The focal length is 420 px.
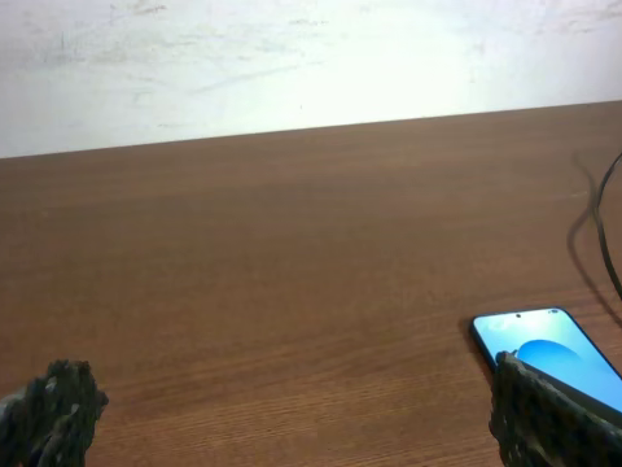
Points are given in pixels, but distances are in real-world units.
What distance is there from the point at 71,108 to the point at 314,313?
0.436 metres

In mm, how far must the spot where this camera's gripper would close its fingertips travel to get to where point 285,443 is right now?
176

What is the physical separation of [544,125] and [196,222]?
0.527m

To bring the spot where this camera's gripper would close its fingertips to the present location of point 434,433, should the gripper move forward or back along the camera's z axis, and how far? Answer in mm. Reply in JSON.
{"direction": "forward", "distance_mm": 157}

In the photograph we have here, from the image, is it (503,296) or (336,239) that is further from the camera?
(336,239)

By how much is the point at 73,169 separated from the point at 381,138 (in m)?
0.410

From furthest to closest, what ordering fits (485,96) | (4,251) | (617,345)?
(485,96) > (4,251) > (617,345)

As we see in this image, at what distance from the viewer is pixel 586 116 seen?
0.658 metres

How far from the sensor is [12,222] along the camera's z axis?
42.8 cm

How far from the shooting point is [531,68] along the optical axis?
644 mm

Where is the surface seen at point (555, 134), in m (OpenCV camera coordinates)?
(0.346, -0.141, 0.605)

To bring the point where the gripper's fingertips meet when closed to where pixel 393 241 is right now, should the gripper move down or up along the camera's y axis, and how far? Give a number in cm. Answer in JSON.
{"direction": "up", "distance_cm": 2.6}

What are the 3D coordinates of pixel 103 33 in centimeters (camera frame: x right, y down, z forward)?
(-25.0, -24.0, 49.4)

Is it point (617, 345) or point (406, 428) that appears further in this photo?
point (617, 345)

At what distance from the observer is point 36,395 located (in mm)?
74

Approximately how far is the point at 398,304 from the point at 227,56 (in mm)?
392

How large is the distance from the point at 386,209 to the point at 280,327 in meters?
0.192

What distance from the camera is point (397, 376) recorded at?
11.14 inches

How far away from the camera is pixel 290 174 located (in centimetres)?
50.9

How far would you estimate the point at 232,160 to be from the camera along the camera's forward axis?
1.777 feet

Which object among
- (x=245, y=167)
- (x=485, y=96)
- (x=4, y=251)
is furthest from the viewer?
(x=485, y=96)

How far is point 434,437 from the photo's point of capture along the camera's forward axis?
25.0cm

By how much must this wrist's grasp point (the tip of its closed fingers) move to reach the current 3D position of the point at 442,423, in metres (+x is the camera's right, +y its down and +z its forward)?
(0.084, 0.082, 0.162)

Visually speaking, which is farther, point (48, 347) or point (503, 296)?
point (503, 296)

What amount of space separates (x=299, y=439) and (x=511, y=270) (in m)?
0.235

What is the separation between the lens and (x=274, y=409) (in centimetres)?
26.4

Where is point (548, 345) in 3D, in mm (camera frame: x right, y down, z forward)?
(164, 77, 293)
